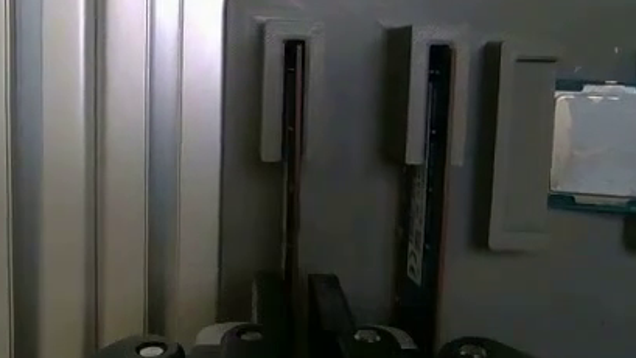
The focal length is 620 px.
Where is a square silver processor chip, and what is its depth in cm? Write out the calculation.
Pixel: (616, 129)
Opposite edges: (612, 211), (620, 83)
Span in the image = √((620 - 612)² + (211 - 83)²) = 128 px
True span ≈ 3.6 cm
Depth = focal length · true span / span in the image = 620 · 3.6 / 128 = 17.4 cm
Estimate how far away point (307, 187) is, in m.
0.173
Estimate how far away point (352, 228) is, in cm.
17.5
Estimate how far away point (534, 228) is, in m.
0.171
